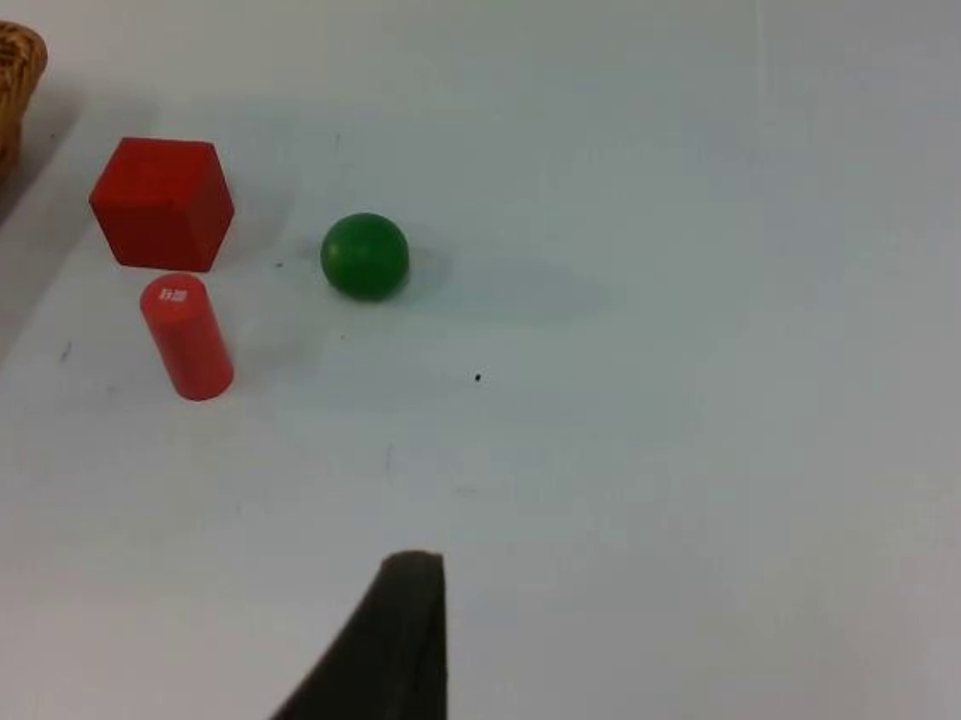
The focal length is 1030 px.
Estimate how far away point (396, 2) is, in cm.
70.3
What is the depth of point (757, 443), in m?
0.463
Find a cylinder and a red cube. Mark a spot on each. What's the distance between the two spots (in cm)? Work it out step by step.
Cylinder: pixel (178, 312), depth ≈ 44.5 cm
Red cube: pixel (159, 200), depth ≈ 50.6 cm
Offset in the image plane ≈ 6.2 cm
Depth offset = 50.6 - 44.5 = 6.1 cm
Distance = √(offset in the image plane² + depth offset²) = √(6.2² + 6.1²) = 8.7 cm
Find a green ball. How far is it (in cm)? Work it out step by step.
Position in the image: (363, 251)
Opposite edges: (321, 257), (408, 257)
Apparent span = 408 - 321 = 87 px
Real span ≈ 4.2 cm
Distance from the camera = focal length × real span / apparent span = 1030 × 4.2 / 87 = 49.7 cm
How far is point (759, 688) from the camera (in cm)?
39.1
